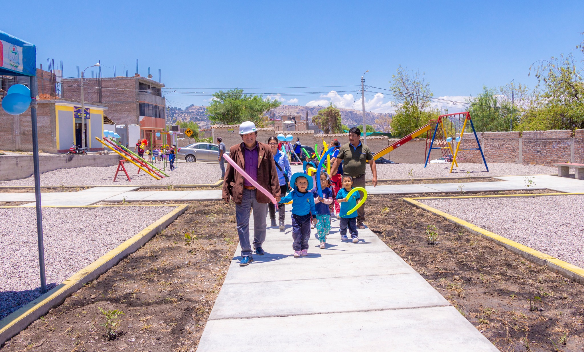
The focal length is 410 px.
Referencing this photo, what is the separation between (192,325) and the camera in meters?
3.80

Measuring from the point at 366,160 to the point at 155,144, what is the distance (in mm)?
51310

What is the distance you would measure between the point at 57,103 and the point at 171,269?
27869 millimetres

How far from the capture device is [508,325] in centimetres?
363

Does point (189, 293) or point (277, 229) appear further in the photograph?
point (277, 229)

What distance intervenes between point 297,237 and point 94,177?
14.9m

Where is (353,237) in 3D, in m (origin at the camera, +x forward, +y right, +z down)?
(6.57, 0.98, 0.98)

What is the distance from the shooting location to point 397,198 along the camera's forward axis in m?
11.2

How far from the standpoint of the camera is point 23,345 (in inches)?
136

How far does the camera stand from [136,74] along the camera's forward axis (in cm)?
5859

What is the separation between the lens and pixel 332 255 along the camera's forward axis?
5863 mm

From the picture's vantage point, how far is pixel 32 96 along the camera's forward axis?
431cm

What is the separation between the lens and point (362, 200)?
654 cm

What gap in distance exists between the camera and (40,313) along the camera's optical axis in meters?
3.99

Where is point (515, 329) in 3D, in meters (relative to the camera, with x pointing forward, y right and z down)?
(3.54, 1.93, 1.32)

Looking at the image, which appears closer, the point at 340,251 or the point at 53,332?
the point at 53,332

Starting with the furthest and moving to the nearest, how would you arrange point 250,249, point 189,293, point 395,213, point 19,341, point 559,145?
point 559,145
point 395,213
point 250,249
point 189,293
point 19,341

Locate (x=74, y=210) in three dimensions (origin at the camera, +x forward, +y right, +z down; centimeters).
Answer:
(951, -503, 80)

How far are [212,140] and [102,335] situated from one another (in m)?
39.4

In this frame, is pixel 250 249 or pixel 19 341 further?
pixel 250 249

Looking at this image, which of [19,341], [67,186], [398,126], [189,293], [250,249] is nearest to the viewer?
[19,341]

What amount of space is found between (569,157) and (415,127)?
1032 inches

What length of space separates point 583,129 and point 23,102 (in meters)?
22.3
